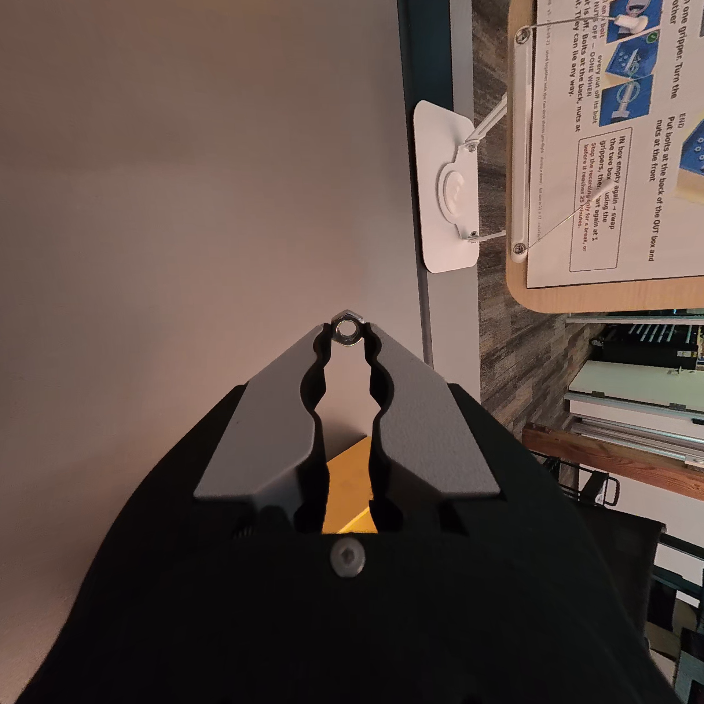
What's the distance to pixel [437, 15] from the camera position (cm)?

40.1 centimetres

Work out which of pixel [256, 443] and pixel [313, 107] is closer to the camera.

pixel [256, 443]

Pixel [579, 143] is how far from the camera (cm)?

28.9 centimetres

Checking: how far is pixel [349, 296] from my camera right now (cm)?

35.5 centimetres

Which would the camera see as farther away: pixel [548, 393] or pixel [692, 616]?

pixel [548, 393]

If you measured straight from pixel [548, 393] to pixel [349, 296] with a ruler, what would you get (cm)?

363.4 centimetres

